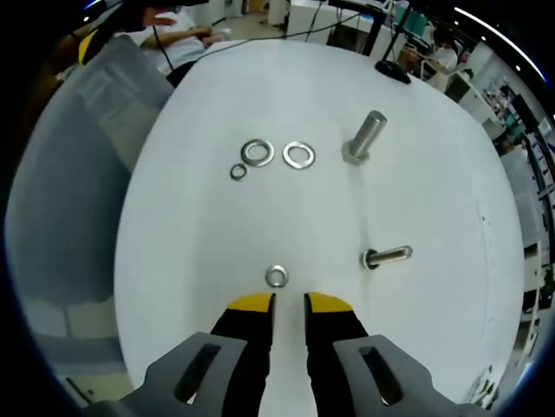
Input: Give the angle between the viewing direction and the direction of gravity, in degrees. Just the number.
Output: 20
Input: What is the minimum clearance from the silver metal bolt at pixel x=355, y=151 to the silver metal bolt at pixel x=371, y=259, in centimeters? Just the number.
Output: 9
